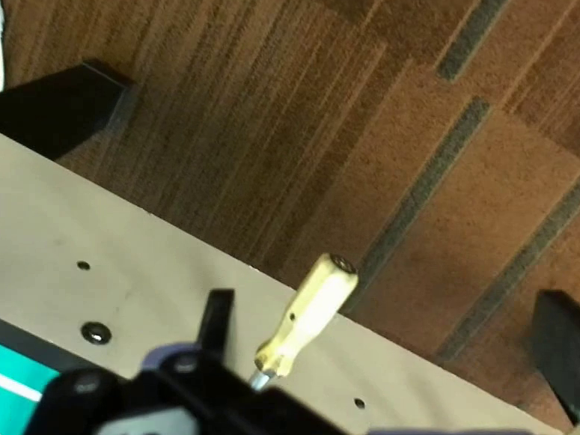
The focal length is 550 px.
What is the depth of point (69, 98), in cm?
97.2
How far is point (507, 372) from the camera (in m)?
1.477
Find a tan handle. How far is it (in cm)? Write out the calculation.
Position in the image: (329, 283)
Edges: (288, 306), (323, 329)
Size in pixels = sqrt((323 - 288)^2 + (329 - 306)^2) = 42 px
Real size: about 3.6 cm
Distance = focal length * real size / size in pixels = 550 * 3.6 / 42 = 47.1 cm
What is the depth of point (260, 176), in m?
1.280
